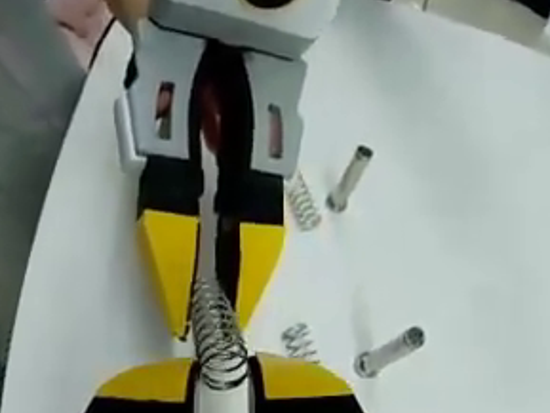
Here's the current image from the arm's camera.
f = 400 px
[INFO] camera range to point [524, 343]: 0.26 m.
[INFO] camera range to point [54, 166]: 0.29 m.
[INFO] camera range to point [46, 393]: 0.17 m.
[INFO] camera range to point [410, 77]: 0.45 m.
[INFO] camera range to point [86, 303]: 0.21 m.
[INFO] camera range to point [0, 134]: 0.23 m.
